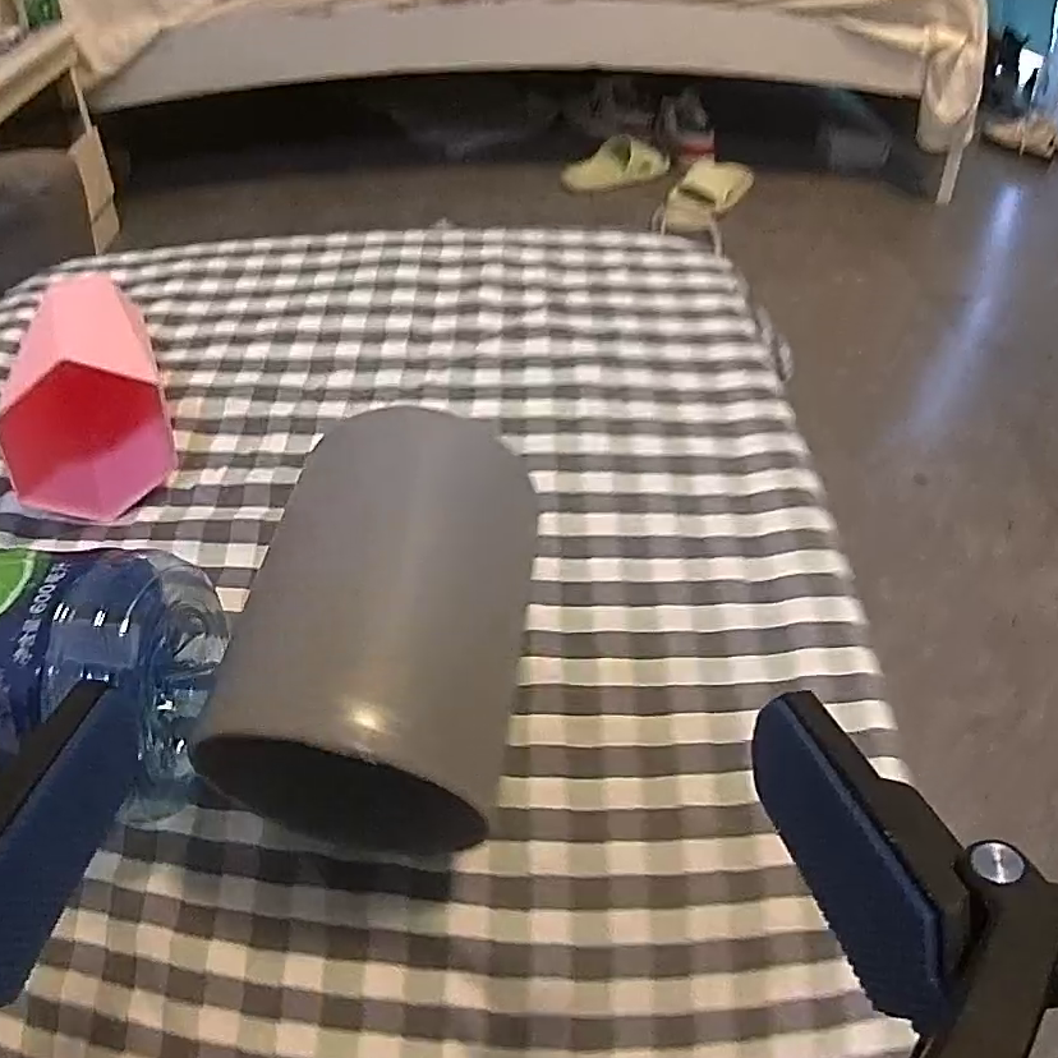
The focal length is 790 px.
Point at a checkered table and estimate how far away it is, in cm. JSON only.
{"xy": [578, 1017], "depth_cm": 15.4}
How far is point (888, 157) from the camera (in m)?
1.567
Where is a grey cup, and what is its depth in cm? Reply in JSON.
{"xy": [383, 621], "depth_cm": 16.2}
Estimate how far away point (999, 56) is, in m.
2.339
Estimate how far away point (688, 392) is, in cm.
30.4
